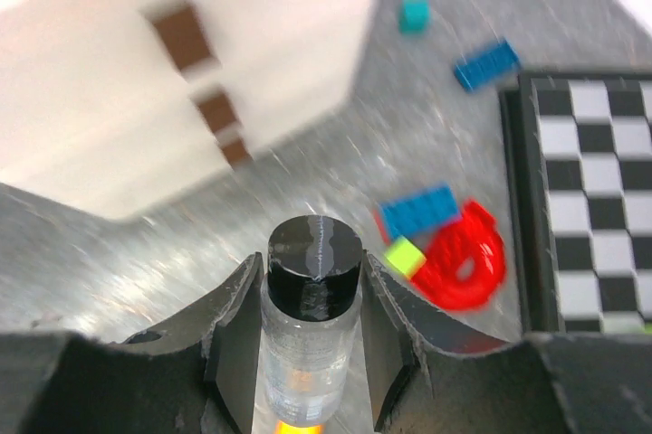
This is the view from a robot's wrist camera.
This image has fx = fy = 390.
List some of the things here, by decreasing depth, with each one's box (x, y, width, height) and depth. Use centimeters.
- blue toy brick: [454, 39, 66, 53]; 39.6 cm
- red plastic ring: [411, 201, 95, 110]; 35.2 cm
- lime green cube: [385, 238, 41, 40]; 34.3 cm
- blue toy brick: [380, 186, 79, 54]; 33.6 cm

